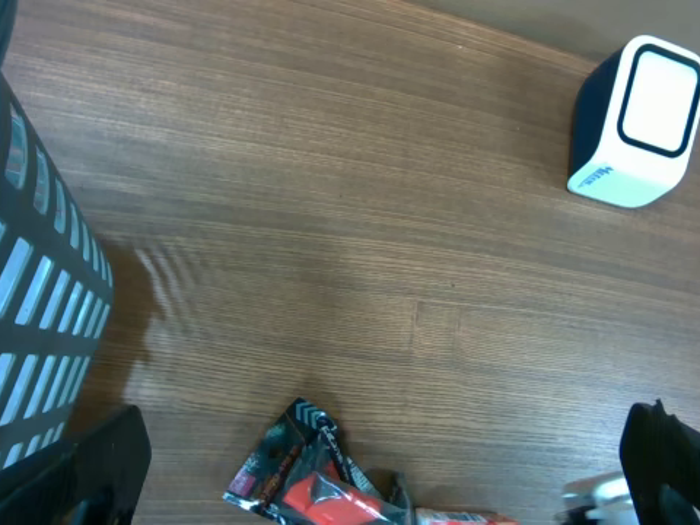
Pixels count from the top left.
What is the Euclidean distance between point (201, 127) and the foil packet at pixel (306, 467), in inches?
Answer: 10.3 in.
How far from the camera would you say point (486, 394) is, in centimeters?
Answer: 36.9 cm.
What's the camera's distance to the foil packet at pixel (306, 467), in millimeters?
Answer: 315 mm.
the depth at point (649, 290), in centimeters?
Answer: 42.1 cm.
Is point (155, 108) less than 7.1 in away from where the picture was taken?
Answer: Nope.
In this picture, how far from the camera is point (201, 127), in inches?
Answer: 14.7 in.
